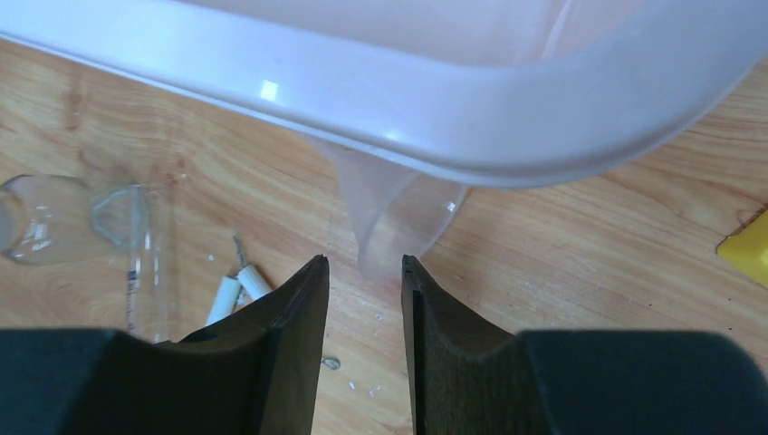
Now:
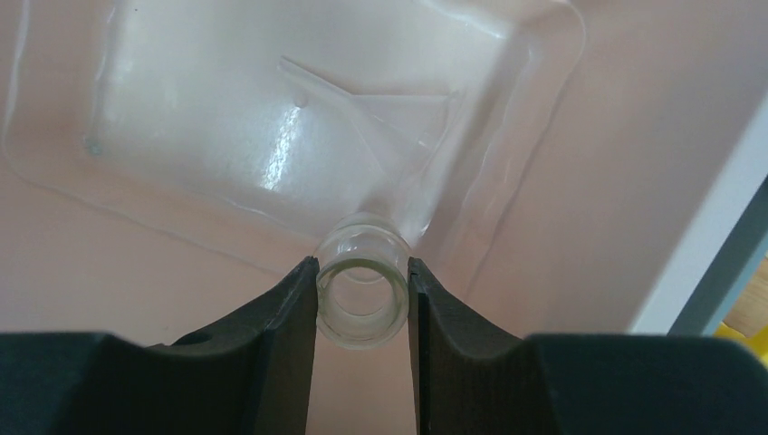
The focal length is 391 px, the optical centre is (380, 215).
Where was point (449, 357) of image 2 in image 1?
on the gripper
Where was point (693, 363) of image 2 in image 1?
on the gripper
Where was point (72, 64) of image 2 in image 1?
out of view
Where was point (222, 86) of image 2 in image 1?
out of view
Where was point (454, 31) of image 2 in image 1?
out of view
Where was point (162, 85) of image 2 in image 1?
out of view
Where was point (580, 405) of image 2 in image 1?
on the gripper
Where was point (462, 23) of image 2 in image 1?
out of view
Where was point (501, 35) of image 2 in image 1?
out of view
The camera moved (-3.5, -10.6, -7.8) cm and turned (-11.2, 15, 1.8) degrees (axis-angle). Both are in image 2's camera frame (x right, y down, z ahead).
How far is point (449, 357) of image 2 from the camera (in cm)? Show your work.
Same point in image 1: it moves with the camera, so can't triangulate
Depth by eye: about 6.2 cm
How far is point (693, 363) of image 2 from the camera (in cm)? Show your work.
Same point in image 1: it moves with the camera, so can't triangulate
Depth by eye: about 3.2 cm
